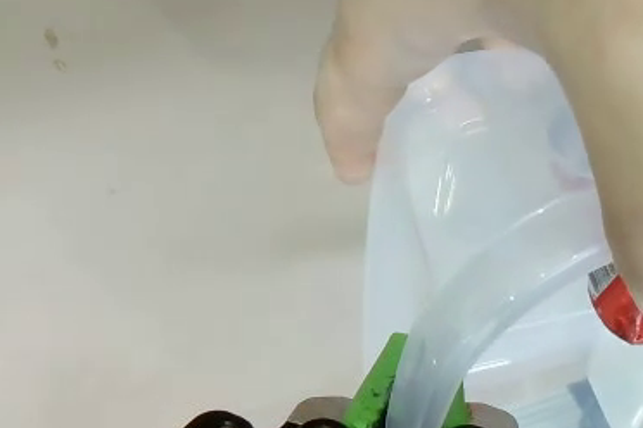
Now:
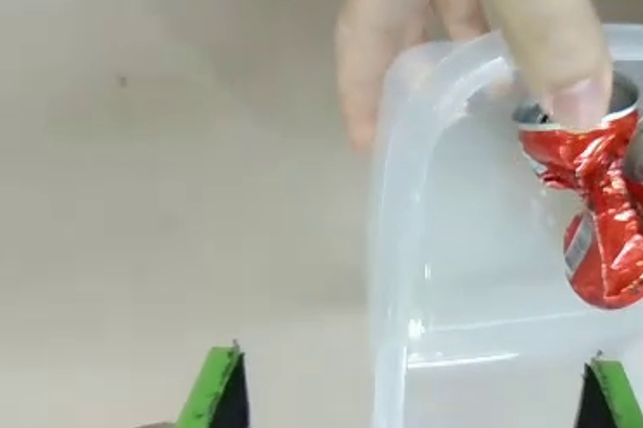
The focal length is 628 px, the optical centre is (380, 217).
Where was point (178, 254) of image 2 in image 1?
[135, 218]
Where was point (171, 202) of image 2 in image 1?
[121, 166]
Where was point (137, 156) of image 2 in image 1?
[75, 121]
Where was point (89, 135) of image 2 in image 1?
[16, 104]
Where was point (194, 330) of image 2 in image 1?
[161, 289]
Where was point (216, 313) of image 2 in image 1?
[184, 271]
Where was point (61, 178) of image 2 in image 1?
out of view
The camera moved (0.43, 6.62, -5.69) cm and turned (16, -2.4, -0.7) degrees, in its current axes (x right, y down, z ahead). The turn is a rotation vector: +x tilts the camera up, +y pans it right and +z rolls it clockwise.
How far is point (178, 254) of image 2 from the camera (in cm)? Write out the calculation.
Same point in image 1: (135, 218)
Lens distortion: too large to triangulate
Depth: about 37.4 cm
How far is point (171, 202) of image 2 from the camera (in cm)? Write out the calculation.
Same point in image 1: (121, 166)
Lens distortion: too large to triangulate
Depth: about 36.0 cm
